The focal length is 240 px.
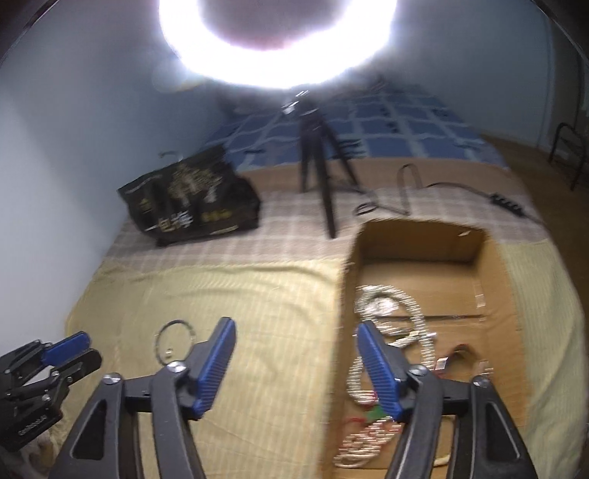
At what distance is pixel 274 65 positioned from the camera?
0.714ft

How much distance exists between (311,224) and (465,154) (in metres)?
0.458

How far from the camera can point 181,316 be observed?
295 millimetres

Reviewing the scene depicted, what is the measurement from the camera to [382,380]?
7.3 cm

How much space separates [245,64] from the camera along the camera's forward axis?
0.216 m

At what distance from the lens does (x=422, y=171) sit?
40.3 cm

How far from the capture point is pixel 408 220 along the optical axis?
239mm

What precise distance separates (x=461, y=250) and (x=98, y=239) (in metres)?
0.737

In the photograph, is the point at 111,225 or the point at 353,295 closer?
the point at 353,295

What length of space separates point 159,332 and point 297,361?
0.690 ft

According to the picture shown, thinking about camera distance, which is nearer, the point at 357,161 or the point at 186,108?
the point at 357,161

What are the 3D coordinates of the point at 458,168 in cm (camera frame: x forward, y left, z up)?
(39.3, -34.3, 15.8)

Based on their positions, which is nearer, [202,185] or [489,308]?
[489,308]

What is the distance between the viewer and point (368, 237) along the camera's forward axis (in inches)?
10.32

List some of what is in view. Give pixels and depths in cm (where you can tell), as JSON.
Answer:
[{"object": "box", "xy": [418, 238], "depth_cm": 24.9}, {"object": "bangle", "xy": [177, 321]}]

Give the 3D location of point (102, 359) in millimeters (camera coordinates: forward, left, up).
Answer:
(262, 332, -195)

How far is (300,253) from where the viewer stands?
32.8 centimetres

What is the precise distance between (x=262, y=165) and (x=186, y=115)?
1.620 feet
